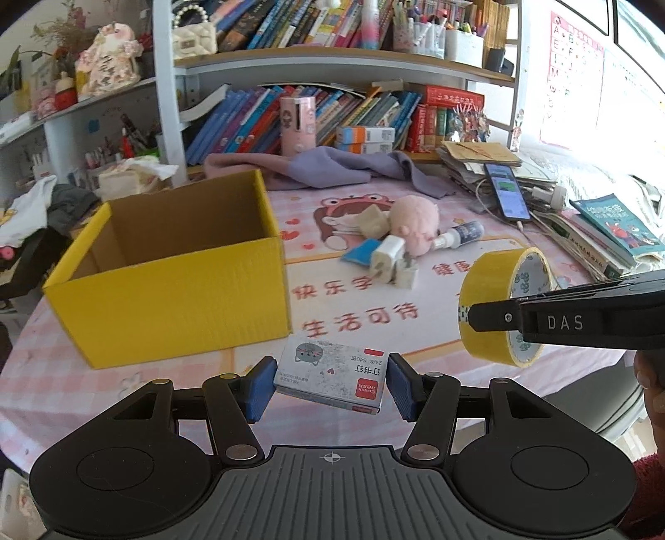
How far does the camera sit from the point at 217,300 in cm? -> about 26.8cm
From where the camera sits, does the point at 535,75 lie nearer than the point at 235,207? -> nope
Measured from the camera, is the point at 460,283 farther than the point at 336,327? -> yep
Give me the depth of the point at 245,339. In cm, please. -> about 30.4cm
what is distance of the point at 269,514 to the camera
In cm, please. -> about 4.3cm
